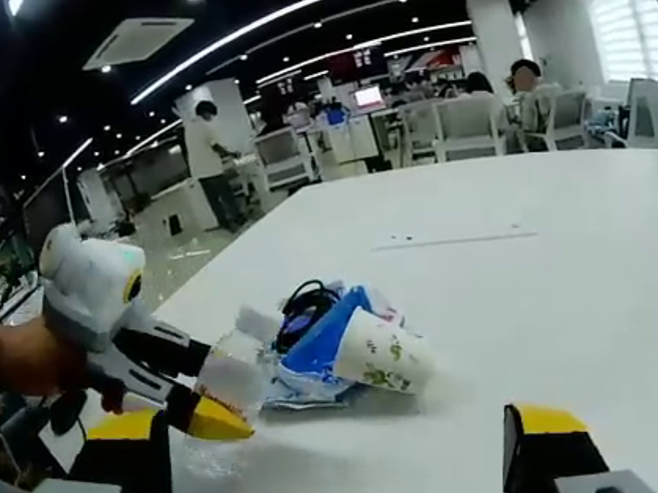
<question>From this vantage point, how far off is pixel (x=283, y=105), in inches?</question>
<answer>Roughly 140.1 inches from the viewpoint.</answer>
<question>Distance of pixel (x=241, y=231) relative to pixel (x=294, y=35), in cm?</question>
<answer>Approximately 392.8 centimetres.</answer>
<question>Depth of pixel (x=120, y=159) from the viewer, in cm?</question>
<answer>Pixel (x=120, y=159) sits about 499.6 centimetres away.</answer>
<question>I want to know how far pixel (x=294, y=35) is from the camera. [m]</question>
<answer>It's 5.141 metres away.</answer>
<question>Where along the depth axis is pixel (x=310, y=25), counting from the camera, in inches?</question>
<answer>About 183.3 inches from the camera.</answer>
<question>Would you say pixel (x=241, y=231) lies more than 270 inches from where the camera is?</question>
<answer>Nope.</answer>
